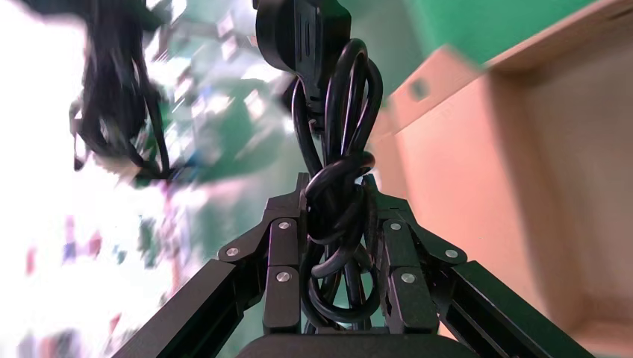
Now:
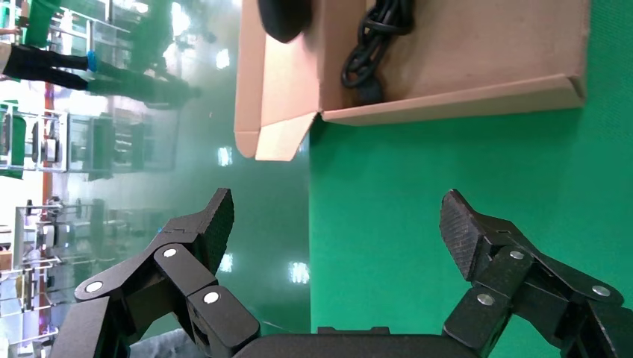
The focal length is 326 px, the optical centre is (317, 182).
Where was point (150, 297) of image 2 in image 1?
on the gripper
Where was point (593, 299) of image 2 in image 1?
on the gripper
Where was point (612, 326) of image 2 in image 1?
on the gripper
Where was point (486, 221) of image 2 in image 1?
on the gripper
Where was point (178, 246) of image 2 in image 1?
on the gripper
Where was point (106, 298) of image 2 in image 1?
on the gripper
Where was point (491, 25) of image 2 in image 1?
out of view
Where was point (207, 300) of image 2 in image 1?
on the gripper
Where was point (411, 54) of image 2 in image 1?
out of view
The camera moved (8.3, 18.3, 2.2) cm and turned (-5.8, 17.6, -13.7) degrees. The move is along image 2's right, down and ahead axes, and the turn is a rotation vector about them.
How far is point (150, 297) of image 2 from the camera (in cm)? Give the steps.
Match in image 1: it moves with the camera, so can't triangulate
Depth ≈ 9.9 cm
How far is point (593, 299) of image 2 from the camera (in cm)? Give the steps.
Match in image 1: it moves with the camera, so can't triangulate
Depth ≈ 8.8 cm
